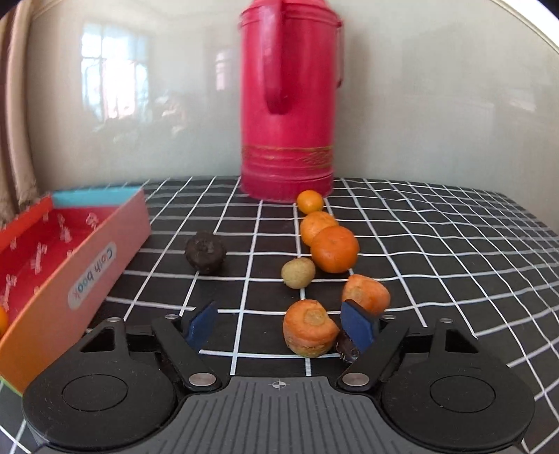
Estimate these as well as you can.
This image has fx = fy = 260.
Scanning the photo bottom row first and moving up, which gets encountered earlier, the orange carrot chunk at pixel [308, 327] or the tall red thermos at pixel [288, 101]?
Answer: the orange carrot chunk
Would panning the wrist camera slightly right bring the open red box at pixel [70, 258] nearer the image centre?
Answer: no
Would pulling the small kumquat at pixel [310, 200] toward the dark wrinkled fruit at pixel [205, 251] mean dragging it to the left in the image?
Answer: yes
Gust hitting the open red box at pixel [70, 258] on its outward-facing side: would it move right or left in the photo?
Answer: right
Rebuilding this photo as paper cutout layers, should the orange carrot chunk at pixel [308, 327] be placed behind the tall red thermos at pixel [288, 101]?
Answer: no
